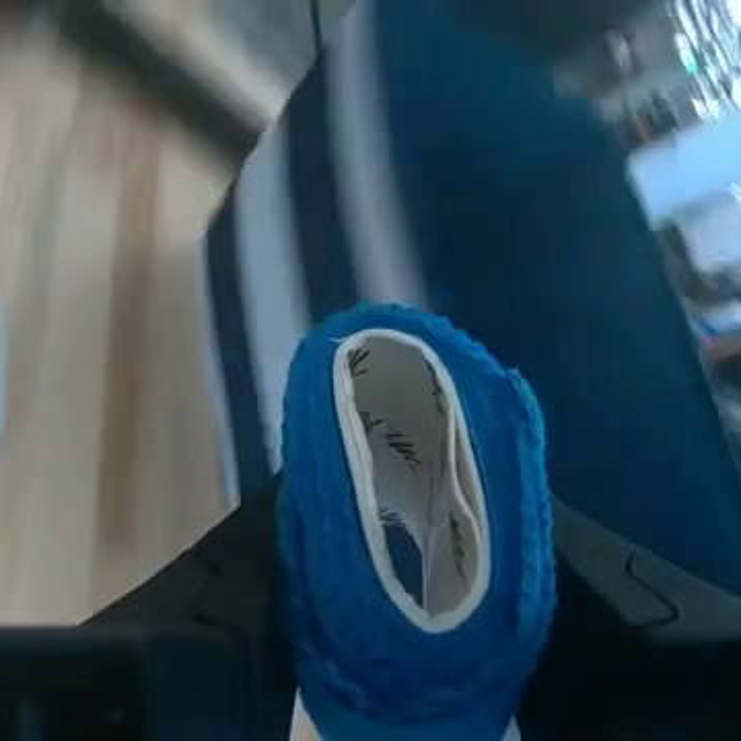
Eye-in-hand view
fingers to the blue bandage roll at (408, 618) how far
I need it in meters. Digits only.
0.039
